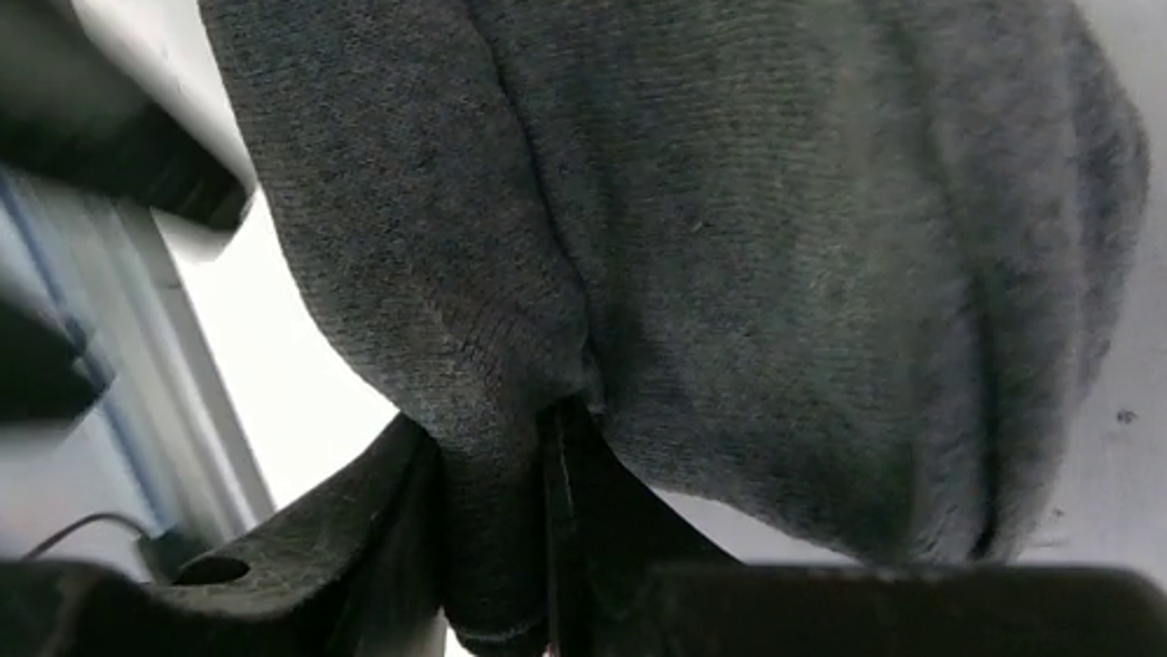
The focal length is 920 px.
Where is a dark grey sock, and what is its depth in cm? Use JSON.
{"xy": [726, 132], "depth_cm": 11.0}
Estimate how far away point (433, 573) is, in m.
0.10
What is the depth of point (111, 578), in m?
0.04
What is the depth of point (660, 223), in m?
0.12
